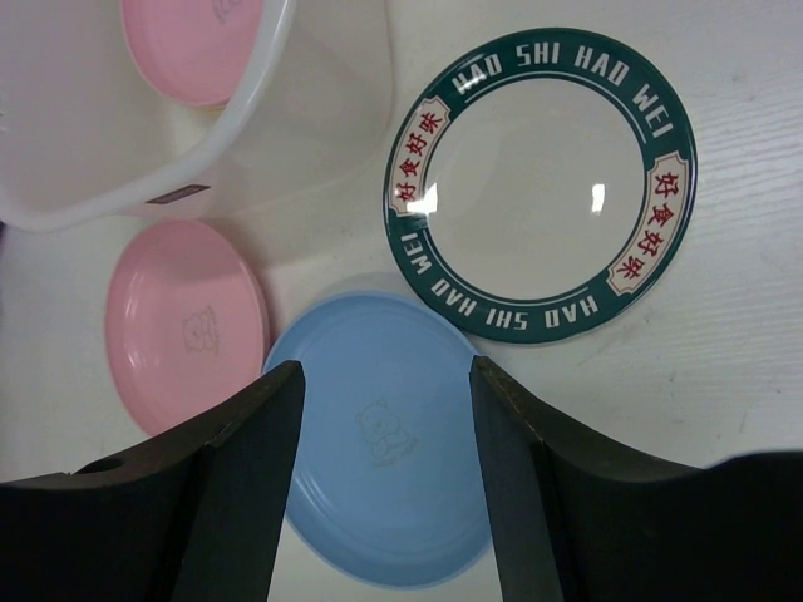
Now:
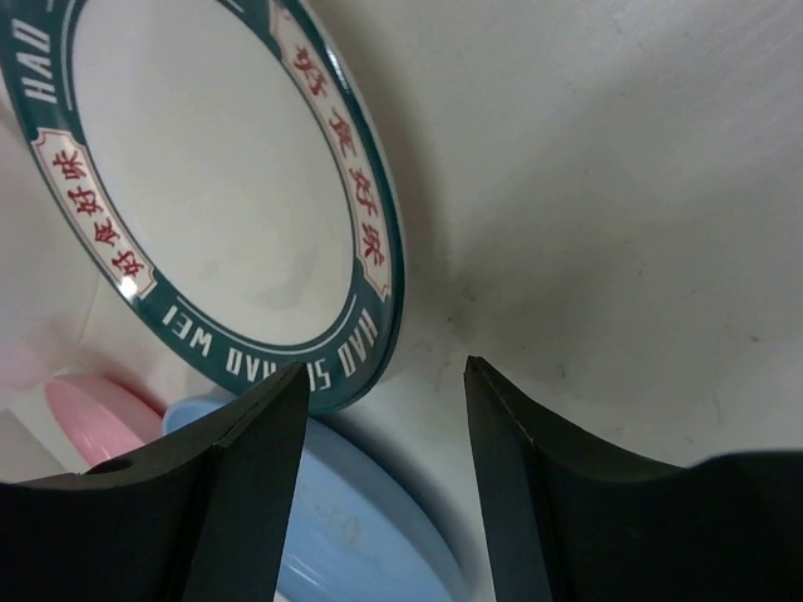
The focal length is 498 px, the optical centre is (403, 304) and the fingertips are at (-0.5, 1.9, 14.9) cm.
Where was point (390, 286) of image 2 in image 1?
[634, 290]
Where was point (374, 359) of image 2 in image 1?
[583, 324]
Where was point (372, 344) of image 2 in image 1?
[587, 315]
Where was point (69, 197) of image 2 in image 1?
[409, 136]
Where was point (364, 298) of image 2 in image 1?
[597, 290]
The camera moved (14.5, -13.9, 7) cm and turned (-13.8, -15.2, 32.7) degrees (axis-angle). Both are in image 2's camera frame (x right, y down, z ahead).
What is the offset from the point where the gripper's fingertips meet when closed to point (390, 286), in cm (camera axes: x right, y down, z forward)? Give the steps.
Same point in image 1: (634, 290)
Lens distortion: small
With the camera's turn undone = (634, 290) rotated by (13.8, 15.2, -32.7) degrees = (743, -43)
Parallax in x = 743 - 390 = 353 px
Pixels from centre = 743 - 403 = 340 px
Depth = (focal length * move right - pixels from centre * move ahead) / parallax = (498 * 14.5 - 340 * 7) / 353 = (7221 - 2380) / 353 = 4841 / 353 = 13.7 cm
Right of the camera = (x - centre x) * depth / focal length = (390 - 403) * 13.7 / 498 = -0.4 cm
Down from the camera = (y - centre y) * depth / focal length = (286 - 304) * 13.7 / 498 = -0.5 cm
Offset = (right, down, depth) - fingertips = (-0.4, -0.5, 13.7) - (-0.5, 1.9, 14.9) = (0.1, -2.4, -1.2) cm
If I closed now, would that point be between the fingertips? no
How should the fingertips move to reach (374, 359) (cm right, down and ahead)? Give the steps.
Same point in image 1: (583, 324)
Lens distortion: small
With the camera's turn undone = (583, 324) rotated by (13.8, 15.2, -32.7) degrees = (699, 39)
Parallax in x = 699 - 374 = 325 px
Pixels from centre = 699 - 403 = 296 px
Depth = (focal length * move right - pixels from centre * move ahead) / parallax = (498 * 14.5 - 296 * 7) / 325 = (7221 - 2072) / 325 = 5149 / 325 = 15.8 cm
Right of the camera = (x - centre x) * depth / focal length = (374 - 403) * 15.8 / 498 = -0.9 cm
Down from the camera = (y - centre y) * depth / focal length = (359 - 304) * 15.8 / 498 = 1.7 cm
Offset = (right, down, depth) - fingertips = (-0.9, 1.7, 15.8) - (-0.5, 1.9, 14.9) = (-0.4, -0.2, 0.9) cm
If I closed now, would that point be between the fingertips? maybe
